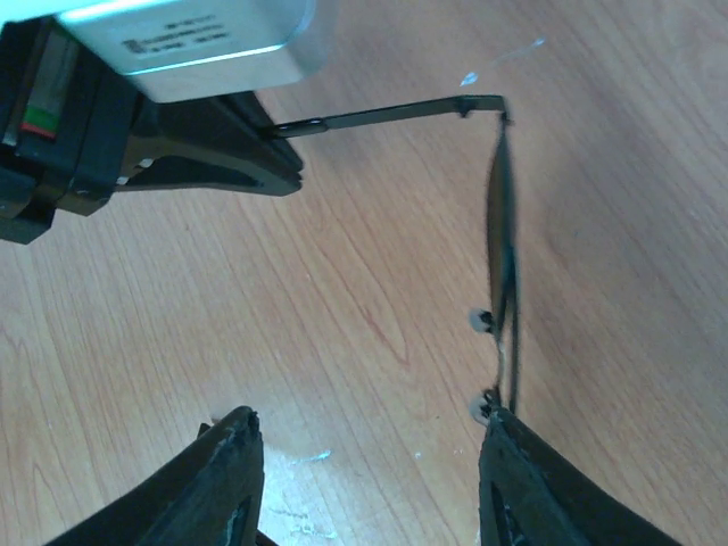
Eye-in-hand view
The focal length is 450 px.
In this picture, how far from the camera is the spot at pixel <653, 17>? 189 mm
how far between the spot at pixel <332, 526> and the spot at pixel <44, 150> 170 mm
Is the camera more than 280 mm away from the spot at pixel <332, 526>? no
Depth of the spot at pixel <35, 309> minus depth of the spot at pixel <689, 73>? 73 mm
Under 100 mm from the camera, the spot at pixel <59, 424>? no
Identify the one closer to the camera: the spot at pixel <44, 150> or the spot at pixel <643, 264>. the spot at pixel <44, 150>
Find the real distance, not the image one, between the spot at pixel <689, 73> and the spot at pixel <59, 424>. 342 mm
